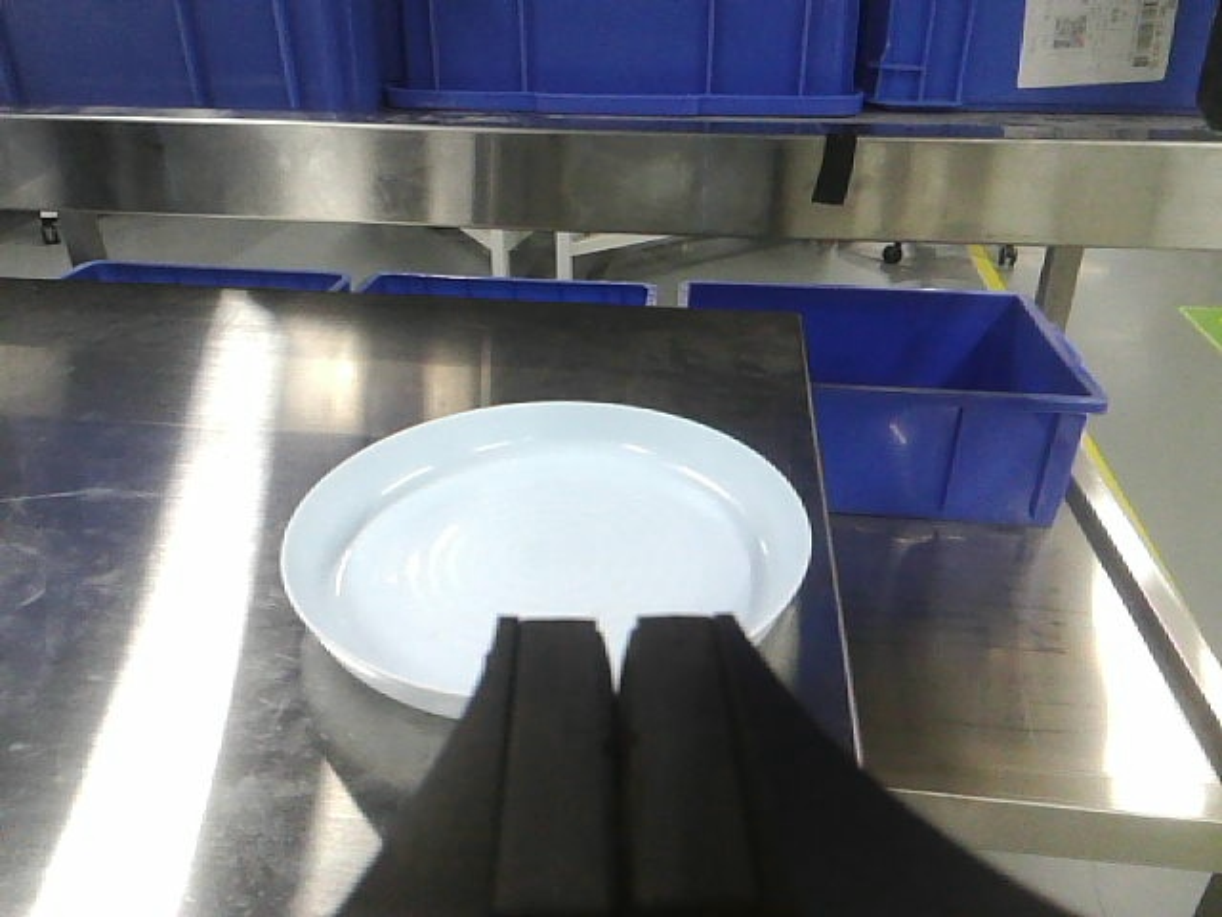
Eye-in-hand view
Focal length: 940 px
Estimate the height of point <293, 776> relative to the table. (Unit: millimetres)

0

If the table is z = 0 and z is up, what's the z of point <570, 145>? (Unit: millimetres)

96

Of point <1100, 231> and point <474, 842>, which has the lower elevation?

point <1100, 231>

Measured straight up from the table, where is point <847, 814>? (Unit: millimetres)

140

